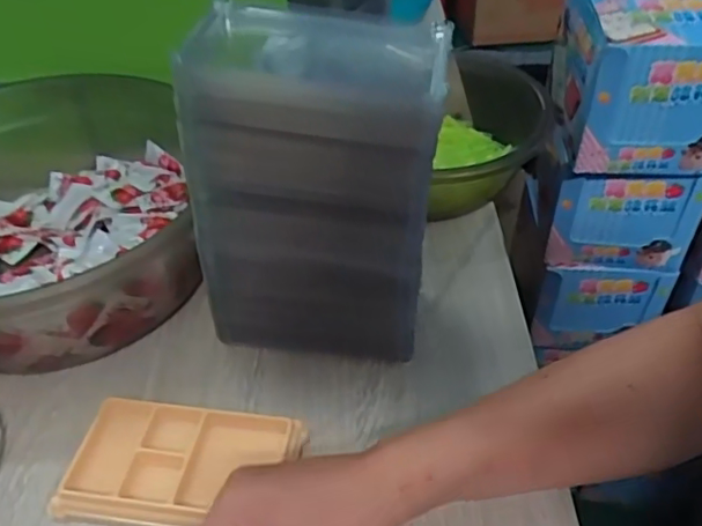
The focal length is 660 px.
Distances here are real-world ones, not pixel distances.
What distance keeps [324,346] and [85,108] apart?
349 millimetres

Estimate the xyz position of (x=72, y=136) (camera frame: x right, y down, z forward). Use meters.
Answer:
(-0.277, -0.125, 0.662)

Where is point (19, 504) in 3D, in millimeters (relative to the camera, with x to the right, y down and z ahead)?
(-205, 149, 417)

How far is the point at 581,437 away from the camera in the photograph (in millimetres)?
351

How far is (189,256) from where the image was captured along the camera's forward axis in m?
0.49

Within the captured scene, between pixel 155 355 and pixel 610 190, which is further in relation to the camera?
pixel 610 190

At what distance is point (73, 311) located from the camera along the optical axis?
44.4 centimetres

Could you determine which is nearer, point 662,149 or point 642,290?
point 662,149

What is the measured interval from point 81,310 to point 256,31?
0.708ft

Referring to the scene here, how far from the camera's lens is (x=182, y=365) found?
19.33 inches

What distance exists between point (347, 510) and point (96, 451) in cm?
19.2

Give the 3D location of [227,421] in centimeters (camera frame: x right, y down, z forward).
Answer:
(-8.1, 10.3, 43.7)

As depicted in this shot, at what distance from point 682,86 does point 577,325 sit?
31.2 cm

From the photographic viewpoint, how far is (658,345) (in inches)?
14.14

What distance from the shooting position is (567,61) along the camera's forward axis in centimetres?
67.4

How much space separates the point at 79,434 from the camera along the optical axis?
1.477ft

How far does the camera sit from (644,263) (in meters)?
0.71

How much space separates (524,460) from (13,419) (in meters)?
0.34

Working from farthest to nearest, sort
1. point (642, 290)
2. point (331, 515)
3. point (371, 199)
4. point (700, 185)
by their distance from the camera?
1. point (642, 290)
2. point (700, 185)
3. point (371, 199)
4. point (331, 515)

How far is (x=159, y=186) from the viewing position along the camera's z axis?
0.58 m

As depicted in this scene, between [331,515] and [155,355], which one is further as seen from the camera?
[155,355]

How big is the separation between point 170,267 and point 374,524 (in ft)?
0.80

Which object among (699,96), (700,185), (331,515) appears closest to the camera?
(331,515)
